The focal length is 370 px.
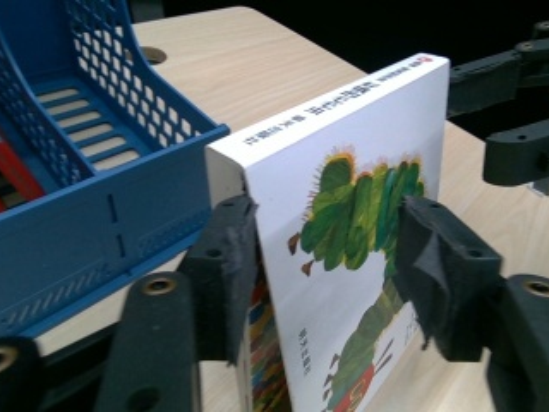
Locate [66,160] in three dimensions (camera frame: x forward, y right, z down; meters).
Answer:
(0.248, -0.135, -0.029)

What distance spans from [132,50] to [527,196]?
0.426 meters

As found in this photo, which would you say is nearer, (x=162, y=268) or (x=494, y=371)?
(x=494, y=371)

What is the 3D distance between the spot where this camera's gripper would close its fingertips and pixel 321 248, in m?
0.009

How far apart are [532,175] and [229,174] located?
0.419 ft

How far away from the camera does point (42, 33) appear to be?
1.221 ft

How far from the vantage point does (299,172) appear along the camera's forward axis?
0.099m

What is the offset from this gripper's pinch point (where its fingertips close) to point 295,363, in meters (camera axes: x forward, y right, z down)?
(0.019, -0.008, 0.048)

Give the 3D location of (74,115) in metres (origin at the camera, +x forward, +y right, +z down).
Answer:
(0.372, -0.194, -0.088)

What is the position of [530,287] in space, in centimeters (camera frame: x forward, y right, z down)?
(6.3, 4.6, 1.5)

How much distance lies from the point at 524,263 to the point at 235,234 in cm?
35.6

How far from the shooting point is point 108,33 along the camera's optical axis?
310 mm

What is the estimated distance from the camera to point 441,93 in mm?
174

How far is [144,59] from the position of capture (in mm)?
290

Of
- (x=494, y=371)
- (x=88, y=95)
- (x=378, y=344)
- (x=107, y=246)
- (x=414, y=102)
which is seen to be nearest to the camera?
(x=494, y=371)

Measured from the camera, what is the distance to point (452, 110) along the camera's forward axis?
18.8cm

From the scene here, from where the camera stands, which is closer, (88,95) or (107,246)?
(107,246)

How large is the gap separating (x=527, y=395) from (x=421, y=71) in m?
0.137

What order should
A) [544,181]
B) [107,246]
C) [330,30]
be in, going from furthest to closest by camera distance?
[330,30]
[544,181]
[107,246]

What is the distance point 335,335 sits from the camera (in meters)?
0.157

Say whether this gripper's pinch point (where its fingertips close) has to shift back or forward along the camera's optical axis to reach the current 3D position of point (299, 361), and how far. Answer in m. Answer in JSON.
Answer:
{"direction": "forward", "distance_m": 0.020}

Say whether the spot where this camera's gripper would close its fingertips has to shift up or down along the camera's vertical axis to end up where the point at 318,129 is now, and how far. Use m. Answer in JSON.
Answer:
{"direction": "up", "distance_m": 0.029}

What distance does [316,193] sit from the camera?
0.106 meters

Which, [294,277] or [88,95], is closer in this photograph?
[294,277]

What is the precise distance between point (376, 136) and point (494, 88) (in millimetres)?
84

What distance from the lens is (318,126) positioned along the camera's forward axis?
106 mm
